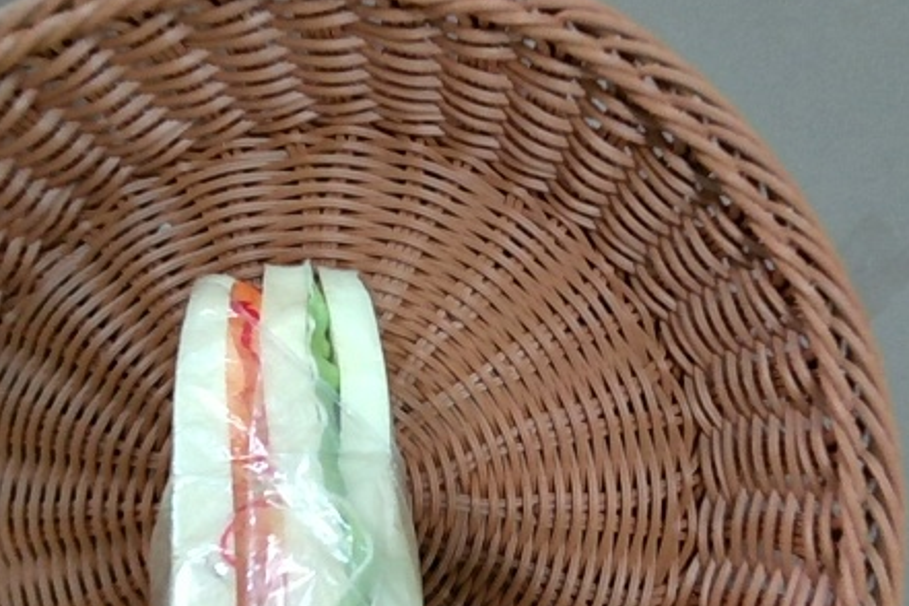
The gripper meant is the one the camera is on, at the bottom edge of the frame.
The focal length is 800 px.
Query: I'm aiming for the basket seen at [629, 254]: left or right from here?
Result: right
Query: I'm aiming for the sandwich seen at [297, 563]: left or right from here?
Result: left
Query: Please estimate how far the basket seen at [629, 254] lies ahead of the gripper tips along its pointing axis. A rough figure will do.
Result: 0.08 metres
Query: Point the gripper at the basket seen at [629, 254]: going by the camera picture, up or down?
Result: up
